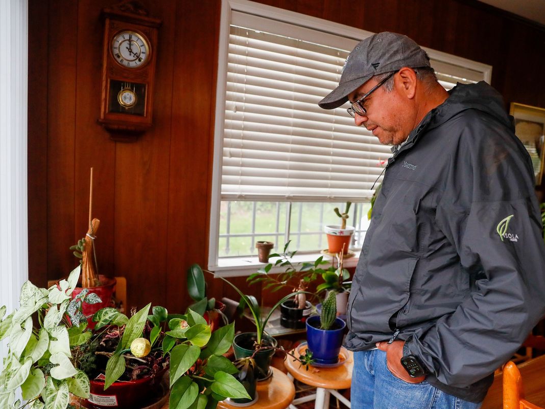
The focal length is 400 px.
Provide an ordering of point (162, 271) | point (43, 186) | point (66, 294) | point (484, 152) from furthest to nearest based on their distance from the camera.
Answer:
1. point (162, 271)
2. point (43, 186)
3. point (484, 152)
4. point (66, 294)

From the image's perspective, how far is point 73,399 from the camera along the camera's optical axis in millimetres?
844

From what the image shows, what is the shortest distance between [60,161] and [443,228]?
1.62 m

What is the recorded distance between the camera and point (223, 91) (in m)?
2.12

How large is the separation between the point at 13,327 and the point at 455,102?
111cm

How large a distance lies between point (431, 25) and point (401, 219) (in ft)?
7.63

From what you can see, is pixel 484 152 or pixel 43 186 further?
pixel 43 186

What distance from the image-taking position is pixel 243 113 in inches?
88.2

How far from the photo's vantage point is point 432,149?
1062 millimetres

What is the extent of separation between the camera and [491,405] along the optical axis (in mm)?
1165

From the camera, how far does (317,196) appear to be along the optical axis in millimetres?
2556

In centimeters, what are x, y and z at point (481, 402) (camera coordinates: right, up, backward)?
(58, -55, -110)

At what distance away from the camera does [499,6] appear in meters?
3.04

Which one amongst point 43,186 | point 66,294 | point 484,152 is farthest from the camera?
point 43,186

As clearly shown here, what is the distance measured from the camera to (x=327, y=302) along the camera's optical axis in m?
1.60

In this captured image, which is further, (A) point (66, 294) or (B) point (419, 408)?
(B) point (419, 408)

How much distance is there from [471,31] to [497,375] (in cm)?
264

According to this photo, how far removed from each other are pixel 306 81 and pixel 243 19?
51cm

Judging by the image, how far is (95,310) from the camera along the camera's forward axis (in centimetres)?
151

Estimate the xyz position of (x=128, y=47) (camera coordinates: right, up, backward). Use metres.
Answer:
(-0.65, 0.70, -1.78)

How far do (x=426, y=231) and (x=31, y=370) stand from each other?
917 mm

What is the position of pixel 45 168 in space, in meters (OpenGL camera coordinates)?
(-1.01, 0.16, -1.77)

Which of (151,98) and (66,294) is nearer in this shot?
(66,294)
